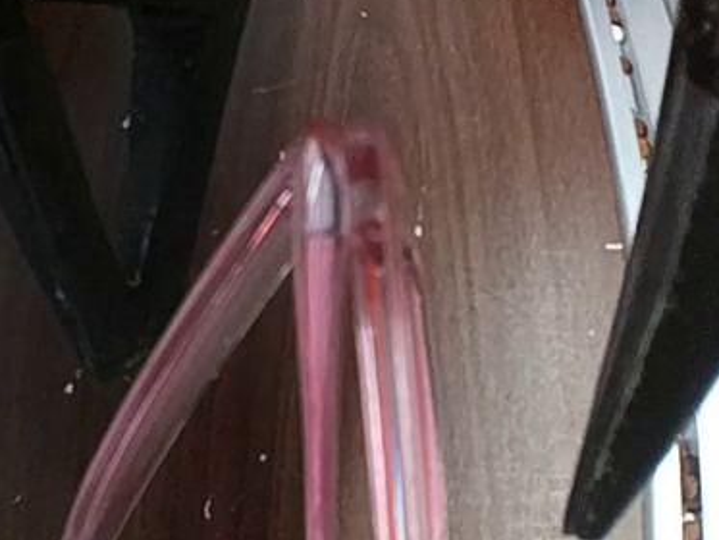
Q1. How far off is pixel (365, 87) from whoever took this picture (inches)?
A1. 9.4

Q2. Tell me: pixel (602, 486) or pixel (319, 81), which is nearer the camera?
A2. pixel (602, 486)

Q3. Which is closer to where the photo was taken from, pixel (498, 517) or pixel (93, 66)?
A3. pixel (498, 517)

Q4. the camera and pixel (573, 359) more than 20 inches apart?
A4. No.

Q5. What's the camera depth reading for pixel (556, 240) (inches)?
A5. 8.4

